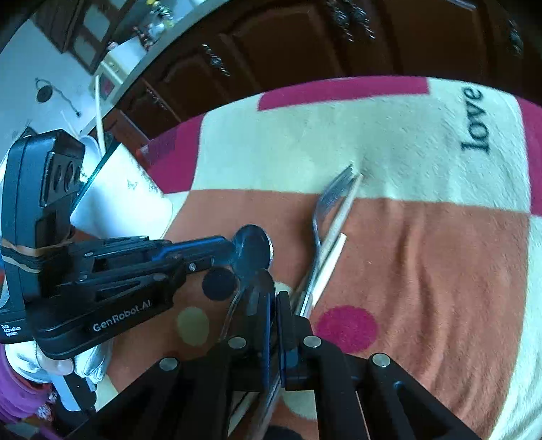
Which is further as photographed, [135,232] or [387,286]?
[135,232]

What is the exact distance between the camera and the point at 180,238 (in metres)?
0.23

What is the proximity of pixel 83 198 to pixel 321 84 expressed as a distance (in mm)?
249

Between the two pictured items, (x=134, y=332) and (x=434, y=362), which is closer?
(x=434, y=362)

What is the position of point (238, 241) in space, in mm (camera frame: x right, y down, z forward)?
(-24, 16, 161)

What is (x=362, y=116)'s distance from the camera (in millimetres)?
149

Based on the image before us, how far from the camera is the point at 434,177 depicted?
0.386 feet

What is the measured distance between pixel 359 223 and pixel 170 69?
2.847 feet

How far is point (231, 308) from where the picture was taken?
0.478 feet

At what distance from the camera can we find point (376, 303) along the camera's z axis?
0.11 metres

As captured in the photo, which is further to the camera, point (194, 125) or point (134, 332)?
point (194, 125)

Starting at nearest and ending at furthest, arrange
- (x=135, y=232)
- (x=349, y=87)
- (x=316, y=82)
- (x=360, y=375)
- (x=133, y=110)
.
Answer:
(x=360, y=375) < (x=349, y=87) < (x=316, y=82) < (x=135, y=232) < (x=133, y=110)

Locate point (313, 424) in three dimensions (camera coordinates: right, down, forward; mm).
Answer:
(24, 109, 79)

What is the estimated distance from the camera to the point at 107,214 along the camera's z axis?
18.7cm

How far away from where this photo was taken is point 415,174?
127 millimetres

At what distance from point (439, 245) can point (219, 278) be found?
160mm

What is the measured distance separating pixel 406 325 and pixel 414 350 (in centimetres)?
1.5

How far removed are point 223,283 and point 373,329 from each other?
11.4 centimetres

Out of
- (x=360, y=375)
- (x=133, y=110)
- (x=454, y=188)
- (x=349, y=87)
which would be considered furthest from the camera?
(x=133, y=110)

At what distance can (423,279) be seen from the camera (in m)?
0.10

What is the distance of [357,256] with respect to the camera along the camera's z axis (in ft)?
0.42

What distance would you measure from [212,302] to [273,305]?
69 mm

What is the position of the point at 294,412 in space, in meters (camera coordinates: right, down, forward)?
(0.014, 0.106, 0.087)
